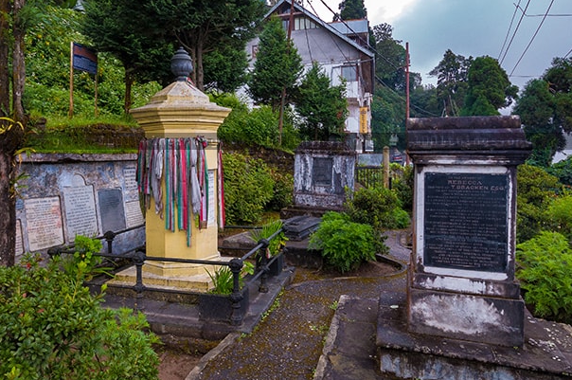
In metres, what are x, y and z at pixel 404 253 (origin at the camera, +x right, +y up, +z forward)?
(2.73, -1.45, 9.93)

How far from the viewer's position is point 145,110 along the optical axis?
17.7 feet

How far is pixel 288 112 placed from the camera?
698 inches

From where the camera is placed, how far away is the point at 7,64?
3.56 metres

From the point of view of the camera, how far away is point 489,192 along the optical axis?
4.34m

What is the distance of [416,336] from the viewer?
169 inches

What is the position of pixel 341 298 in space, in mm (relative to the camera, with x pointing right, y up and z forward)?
(722, -1504, 5830)

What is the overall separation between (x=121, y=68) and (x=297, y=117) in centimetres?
807

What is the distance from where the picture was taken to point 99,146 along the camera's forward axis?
7462 millimetres

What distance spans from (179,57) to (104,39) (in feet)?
17.9

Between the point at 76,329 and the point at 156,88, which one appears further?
the point at 156,88

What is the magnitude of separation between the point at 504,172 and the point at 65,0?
5842 millimetres

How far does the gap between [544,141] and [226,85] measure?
18.2m

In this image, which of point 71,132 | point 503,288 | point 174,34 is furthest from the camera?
point 174,34

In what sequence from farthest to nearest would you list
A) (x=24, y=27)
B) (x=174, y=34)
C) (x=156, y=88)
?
(x=156, y=88), (x=174, y=34), (x=24, y=27)

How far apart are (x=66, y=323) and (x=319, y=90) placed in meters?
15.9

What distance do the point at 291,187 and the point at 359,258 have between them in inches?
264

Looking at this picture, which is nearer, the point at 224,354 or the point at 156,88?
the point at 224,354

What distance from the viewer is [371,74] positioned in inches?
1187

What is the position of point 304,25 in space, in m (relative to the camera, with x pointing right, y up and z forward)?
(1.11, 11.46, 25.96)

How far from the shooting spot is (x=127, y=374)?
6.74ft

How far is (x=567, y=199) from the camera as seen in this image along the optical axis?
9.30 meters

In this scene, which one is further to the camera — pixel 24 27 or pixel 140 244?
pixel 140 244
